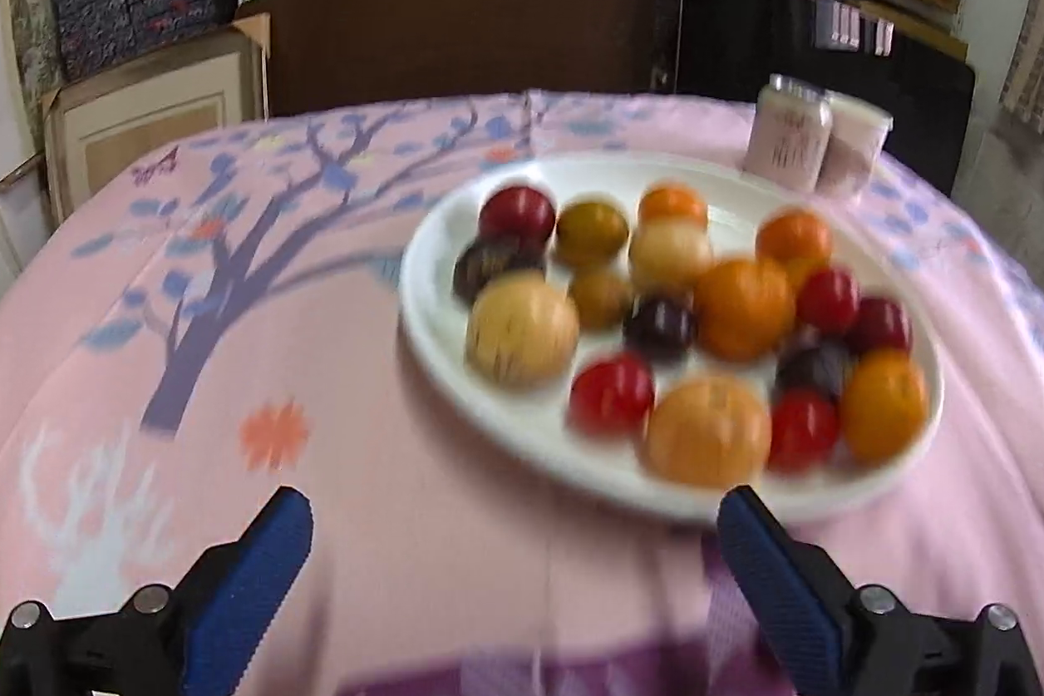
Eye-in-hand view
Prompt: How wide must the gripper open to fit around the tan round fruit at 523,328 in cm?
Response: 3.8 centimetres, roughly.

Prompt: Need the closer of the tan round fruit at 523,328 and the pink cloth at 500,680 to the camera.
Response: The pink cloth is closer to the camera.

